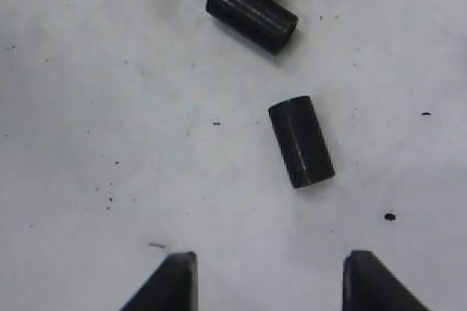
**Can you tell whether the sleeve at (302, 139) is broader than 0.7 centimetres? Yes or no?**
Yes.

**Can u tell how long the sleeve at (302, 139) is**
I'd put the sleeve at (302, 139) at 3 centimetres.

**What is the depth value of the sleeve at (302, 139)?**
21 centimetres or so.

